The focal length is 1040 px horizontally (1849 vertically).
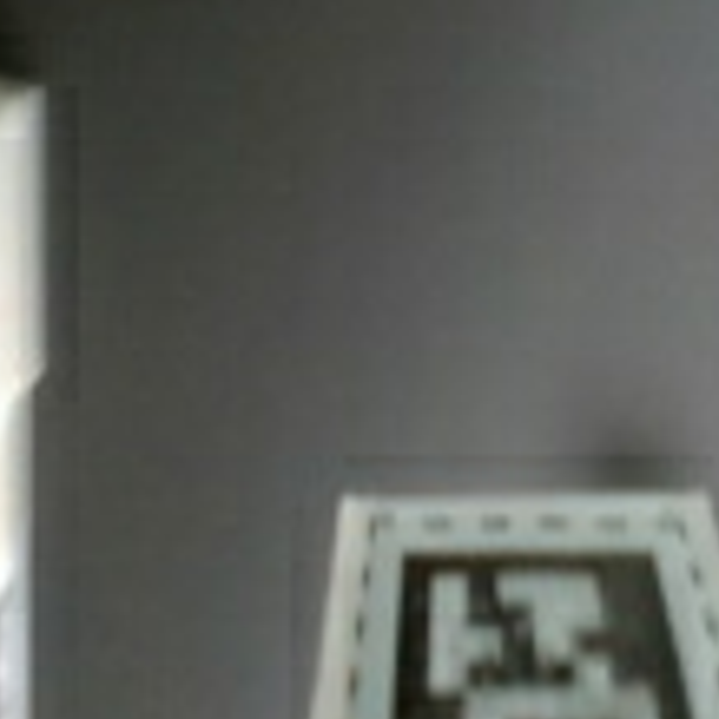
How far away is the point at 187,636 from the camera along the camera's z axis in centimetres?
20.6

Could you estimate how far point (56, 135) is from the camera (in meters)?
0.19

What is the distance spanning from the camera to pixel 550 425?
19.0 cm

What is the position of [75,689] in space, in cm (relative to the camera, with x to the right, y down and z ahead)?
(-5.5, 3.6, 21.0)

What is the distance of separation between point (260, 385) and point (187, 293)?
0.053 ft

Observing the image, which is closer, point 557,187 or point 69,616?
point 557,187

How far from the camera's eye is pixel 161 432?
0.20 meters

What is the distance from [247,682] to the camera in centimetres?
20.7

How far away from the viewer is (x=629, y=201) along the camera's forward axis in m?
0.18

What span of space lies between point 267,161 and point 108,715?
71 millimetres

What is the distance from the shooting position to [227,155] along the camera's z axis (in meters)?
0.19

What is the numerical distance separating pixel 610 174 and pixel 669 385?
0.083ft

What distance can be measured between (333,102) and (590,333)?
0.05 meters

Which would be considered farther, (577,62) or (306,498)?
(306,498)

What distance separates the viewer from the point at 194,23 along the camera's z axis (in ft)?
0.60

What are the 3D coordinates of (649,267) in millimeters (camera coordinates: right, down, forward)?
(52, -9, 183)

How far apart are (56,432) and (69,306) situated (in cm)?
1.4

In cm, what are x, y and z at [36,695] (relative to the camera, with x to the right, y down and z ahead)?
(-6.3, 3.7, 21.1)

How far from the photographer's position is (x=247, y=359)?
19.4 centimetres

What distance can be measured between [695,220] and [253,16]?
0.08m

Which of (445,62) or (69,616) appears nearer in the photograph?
(445,62)
